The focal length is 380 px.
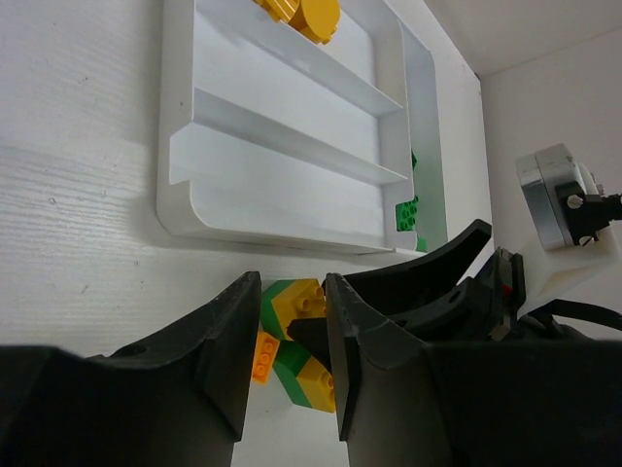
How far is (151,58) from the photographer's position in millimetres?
228

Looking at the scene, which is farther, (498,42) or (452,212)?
(498,42)

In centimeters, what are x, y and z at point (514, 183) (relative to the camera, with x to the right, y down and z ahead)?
(42.4, -11.7, 79.3)

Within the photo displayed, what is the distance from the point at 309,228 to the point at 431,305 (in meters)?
0.154

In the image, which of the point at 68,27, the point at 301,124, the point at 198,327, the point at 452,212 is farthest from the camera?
the point at 452,212

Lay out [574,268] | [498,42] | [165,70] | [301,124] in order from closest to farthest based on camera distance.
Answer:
[574,268]
[165,70]
[301,124]
[498,42]

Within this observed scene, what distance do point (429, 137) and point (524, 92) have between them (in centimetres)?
48.6

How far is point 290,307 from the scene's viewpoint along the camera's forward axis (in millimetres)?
248

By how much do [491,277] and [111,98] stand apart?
221mm

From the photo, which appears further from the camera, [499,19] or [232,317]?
[499,19]

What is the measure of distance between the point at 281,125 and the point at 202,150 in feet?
0.187

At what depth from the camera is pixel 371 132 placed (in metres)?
0.418

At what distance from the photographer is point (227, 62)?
27.2 centimetres

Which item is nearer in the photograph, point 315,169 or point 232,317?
point 232,317

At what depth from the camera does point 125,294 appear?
20.2 cm

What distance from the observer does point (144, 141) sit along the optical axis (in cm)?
22.0

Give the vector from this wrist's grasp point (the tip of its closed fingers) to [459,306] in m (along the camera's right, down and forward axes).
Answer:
(0.071, 0.014, 0.019)

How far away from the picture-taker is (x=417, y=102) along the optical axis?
49.0 cm

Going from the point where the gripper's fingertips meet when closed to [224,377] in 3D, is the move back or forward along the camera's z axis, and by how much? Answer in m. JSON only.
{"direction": "back", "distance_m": 0.058}

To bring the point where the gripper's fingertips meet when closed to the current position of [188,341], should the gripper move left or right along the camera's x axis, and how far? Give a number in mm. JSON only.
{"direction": "left", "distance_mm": 21}

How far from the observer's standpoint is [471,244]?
0.227 metres

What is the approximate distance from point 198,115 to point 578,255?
0.727 ft

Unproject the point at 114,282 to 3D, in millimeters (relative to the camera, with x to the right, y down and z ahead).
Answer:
(-105, 23, 199)

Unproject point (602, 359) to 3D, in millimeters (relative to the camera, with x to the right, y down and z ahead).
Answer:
(25, 11, 33)

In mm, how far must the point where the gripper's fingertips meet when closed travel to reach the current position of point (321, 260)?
184

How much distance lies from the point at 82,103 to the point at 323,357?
0.642 feet

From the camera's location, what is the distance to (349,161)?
1.111ft
